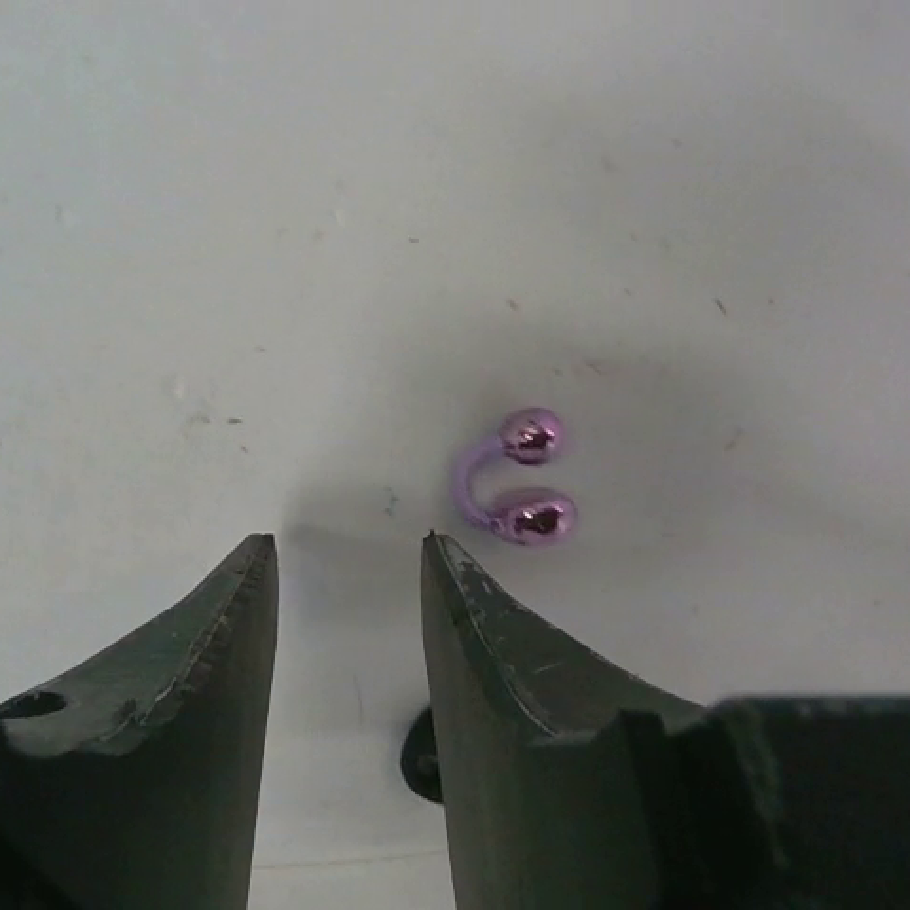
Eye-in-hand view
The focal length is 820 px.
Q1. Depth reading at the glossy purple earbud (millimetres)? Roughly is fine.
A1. Around 174 mm.

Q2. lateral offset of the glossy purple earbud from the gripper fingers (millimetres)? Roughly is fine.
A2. 39 mm right, more or less.

